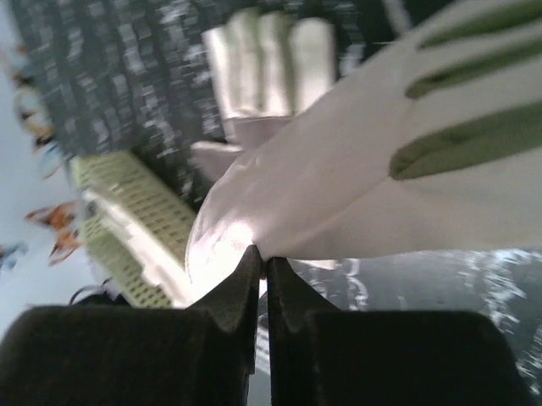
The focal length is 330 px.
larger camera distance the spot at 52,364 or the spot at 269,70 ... The spot at 269,70
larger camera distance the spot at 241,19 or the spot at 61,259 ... The spot at 61,259
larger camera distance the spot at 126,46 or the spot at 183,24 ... The spot at 126,46
